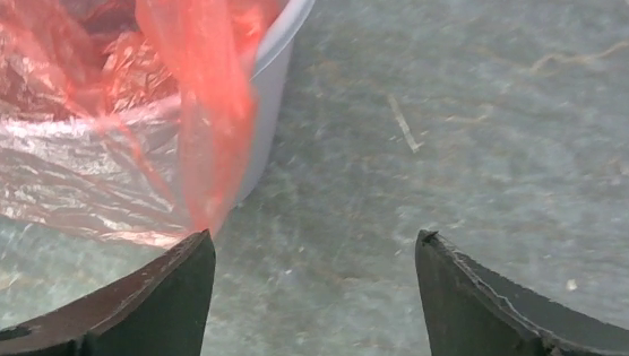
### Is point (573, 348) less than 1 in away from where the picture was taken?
no

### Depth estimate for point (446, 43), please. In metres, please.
Looks like 0.552 m.

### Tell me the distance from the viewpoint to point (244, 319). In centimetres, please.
Roughly 43.4 cm from the viewpoint.

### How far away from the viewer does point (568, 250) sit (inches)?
About 19.0 in from the camera.

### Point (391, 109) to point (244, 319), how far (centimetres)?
roughly 26.0 cm

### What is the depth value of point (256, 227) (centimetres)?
46.3 cm.

